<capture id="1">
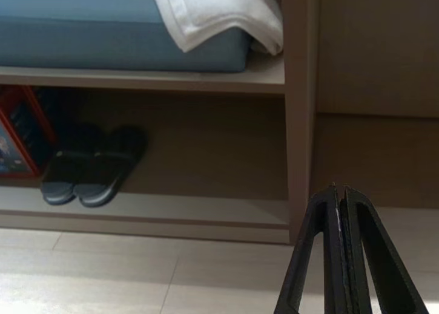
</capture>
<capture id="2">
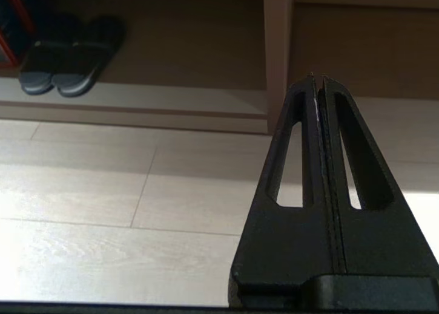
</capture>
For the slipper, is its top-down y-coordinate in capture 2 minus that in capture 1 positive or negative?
Negative.
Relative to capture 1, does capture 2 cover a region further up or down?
Down.
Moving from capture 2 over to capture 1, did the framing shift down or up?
Up.
